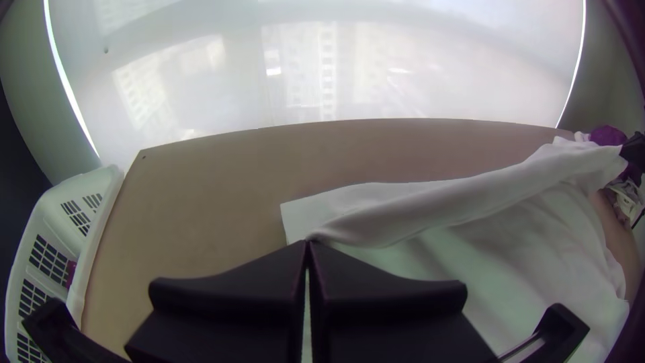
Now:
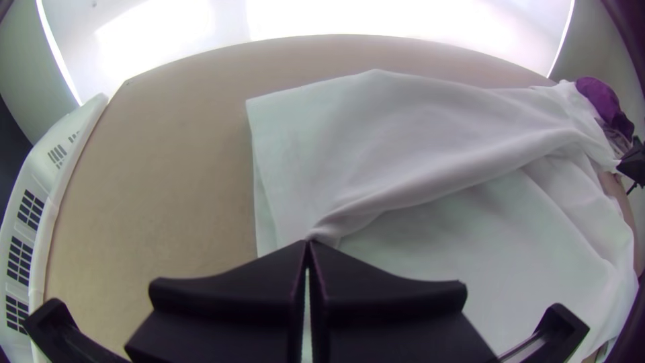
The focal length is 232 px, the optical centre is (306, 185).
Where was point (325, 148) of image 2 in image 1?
hidden
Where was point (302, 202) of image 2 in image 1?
hidden
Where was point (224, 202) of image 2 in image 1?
hidden
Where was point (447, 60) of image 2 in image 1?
[475, 147]
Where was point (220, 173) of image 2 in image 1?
hidden
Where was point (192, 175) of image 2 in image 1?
hidden
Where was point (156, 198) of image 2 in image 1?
hidden
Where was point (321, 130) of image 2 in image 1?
hidden
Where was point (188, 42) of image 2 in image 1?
[206, 104]
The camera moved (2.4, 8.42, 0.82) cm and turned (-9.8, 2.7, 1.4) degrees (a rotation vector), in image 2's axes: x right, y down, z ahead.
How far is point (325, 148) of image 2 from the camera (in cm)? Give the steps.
Same point in image 1: hidden, so can't triangulate
Depth: about 15.6 cm
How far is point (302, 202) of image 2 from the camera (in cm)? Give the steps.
Same point in image 1: hidden, so can't triangulate
Depth: about 13.8 cm
